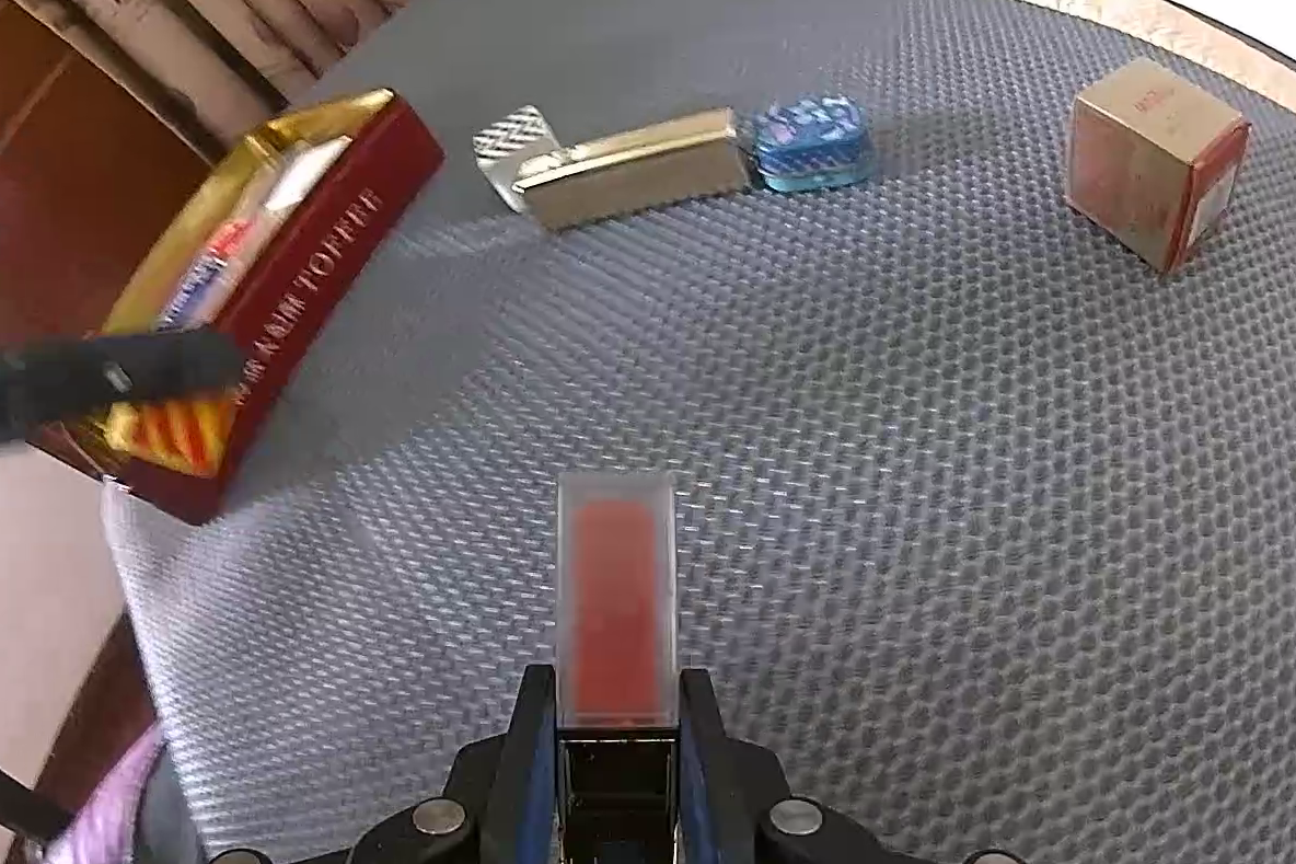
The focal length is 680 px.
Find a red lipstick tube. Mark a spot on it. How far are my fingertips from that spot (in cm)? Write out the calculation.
Where the fingertips would meet: pixel (626, 697), depth ~ 12.9 cm
Red lipstick tube: pixel (618, 606), depth ~ 10.3 cm
Ahead = object depth - fingertip depth = 10.3 - 12.9 = -2.6 cm
Right of the fingertips ~ -0.1 cm
Down from the fingertips ~ -2.2 cm
Straight-line distance = sqrt(ahead**2 + right**2 + down**2) = sqrt((-2.6)**2 + (-0.1)**2 + (-2.2)**2) = 3.4 cm
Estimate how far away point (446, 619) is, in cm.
20.5
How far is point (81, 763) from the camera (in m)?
1.21
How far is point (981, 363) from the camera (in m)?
0.17
